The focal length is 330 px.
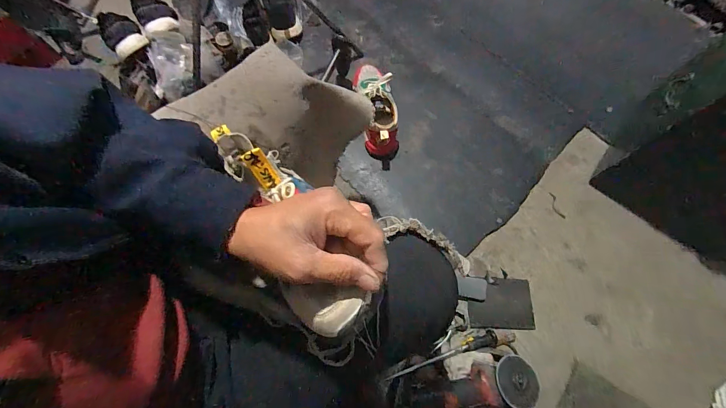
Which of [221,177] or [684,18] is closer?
[221,177]

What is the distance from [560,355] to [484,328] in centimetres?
15.7

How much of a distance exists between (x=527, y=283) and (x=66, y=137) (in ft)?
2.670

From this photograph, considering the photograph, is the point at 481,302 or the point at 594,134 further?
the point at 594,134

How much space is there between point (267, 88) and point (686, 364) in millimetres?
925

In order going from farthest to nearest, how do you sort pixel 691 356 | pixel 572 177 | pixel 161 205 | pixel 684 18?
1. pixel 684 18
2. pixel 572 177
3. pixel 691 356
4. pixel 161 205

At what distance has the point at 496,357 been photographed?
0.682 meters

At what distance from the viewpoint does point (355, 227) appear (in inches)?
9.96

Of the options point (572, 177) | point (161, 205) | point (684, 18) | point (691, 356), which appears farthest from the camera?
point (684, 18)

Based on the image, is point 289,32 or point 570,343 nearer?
point 570,343

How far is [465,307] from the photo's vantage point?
73.3cm

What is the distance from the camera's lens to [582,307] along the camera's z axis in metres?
0.712

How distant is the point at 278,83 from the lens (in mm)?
434

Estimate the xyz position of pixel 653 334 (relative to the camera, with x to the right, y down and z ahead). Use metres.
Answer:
(0.594, 0.268, 0.677)

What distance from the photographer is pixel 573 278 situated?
2.423 ft

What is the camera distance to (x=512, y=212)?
81.0 centimetres

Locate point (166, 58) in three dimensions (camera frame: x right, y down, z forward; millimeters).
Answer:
(-452, -335, 761)

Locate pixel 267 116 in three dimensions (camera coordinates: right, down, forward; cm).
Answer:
(-12.6, -11.6, 43.6)

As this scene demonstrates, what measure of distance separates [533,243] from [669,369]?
336mm

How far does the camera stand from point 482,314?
28.72 inches

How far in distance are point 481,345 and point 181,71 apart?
91.5 centimetres

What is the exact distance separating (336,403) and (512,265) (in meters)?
0.485

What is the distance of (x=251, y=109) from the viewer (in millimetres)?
422
